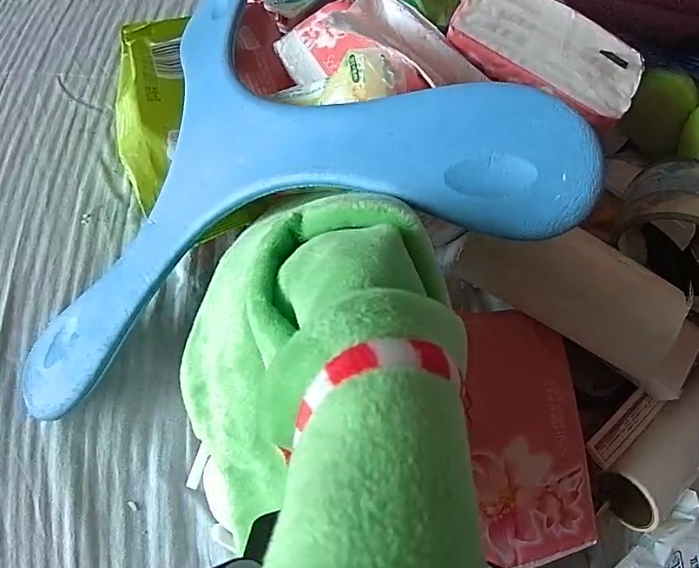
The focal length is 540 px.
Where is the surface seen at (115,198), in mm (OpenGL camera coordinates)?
(-127, 49, -270)

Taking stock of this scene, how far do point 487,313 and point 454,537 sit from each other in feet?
0.510

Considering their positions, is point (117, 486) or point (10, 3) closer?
point (117, 486)

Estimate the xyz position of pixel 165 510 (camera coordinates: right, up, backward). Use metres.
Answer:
(-0.083, -0.100, -0.214)

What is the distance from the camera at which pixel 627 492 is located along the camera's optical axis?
0.223 meters

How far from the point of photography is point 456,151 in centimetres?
13.9

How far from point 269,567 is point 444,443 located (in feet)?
0.117

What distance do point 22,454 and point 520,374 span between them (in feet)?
0.759

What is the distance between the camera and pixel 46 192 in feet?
0.870

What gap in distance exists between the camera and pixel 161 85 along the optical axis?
0.247 meters

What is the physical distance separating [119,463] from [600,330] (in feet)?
0.715

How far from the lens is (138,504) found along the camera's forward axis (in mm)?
213

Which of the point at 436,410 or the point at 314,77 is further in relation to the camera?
the point at 314,77

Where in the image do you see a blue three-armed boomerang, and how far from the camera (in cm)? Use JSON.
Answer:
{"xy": [355, 148], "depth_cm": 14.9}

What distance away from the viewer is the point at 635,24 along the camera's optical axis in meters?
0.193

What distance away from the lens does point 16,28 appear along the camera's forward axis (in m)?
0.313

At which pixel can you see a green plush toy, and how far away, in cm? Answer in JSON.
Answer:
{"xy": [355, 486], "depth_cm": 7.6}

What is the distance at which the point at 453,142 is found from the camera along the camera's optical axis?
0.139 metres

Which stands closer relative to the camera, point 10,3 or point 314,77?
point 314,77
